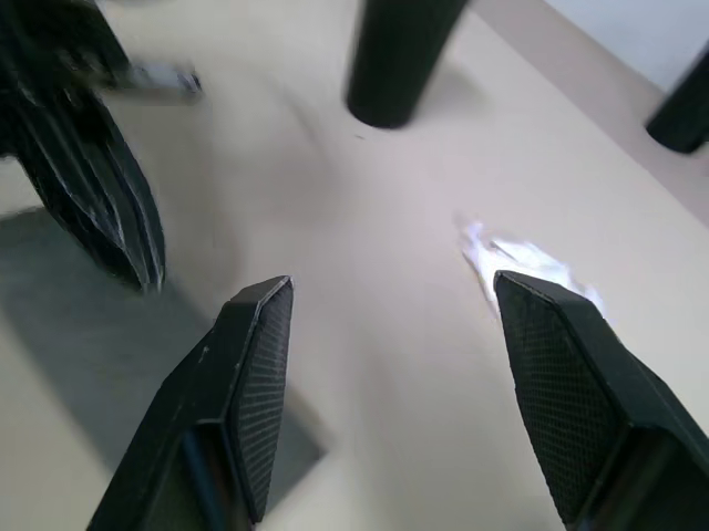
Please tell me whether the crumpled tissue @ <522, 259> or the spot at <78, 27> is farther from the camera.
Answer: crumpled tissue @ <522, 259>
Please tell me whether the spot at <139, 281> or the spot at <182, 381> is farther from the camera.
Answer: spot at <139, 281>
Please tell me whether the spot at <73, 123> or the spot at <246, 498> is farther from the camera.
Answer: spot at <73, 123>
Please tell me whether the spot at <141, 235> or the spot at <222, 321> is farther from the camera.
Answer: spot at <141, 235>
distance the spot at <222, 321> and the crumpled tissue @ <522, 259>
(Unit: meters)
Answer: 0.241
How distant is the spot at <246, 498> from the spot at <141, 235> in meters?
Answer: 0.113
